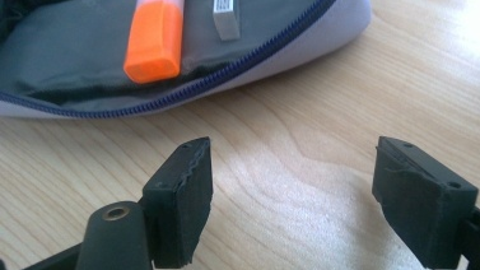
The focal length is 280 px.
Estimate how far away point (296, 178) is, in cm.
11.8
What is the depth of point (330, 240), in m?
0.105
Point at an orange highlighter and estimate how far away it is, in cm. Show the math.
Position in the image: (154, 43)
Opposite edges: (131, 33), (181, 36)
Size in the image = sqrt((181 - 131)^2 + (36 - 33)^2) = 50 px
Real size: about 2.2 cm
Depth = focal length * real size / size in the image = 280 * 2.2 / 50 = 12.3 cm
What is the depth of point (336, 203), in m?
0.112
